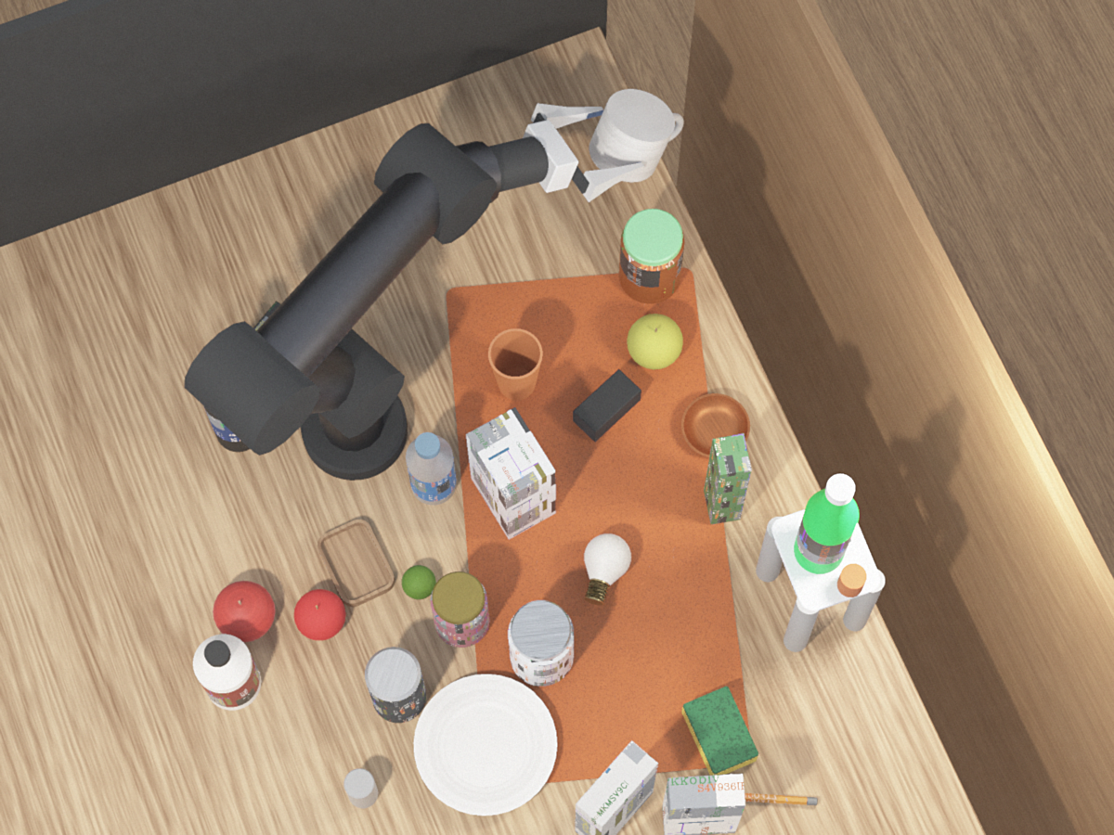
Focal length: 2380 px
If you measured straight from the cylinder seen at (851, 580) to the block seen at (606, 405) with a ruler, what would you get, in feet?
1.4 feet.

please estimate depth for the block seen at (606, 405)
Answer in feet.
9.8 feet.

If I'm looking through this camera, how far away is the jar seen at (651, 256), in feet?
9.7 feet.

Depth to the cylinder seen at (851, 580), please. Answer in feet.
8.9 feet.

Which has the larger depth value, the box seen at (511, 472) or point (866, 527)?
Point (866, 527).

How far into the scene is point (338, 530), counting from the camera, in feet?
9.7 feet.

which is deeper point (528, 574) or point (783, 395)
Point (783, 395).

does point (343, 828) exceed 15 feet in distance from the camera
Nope.

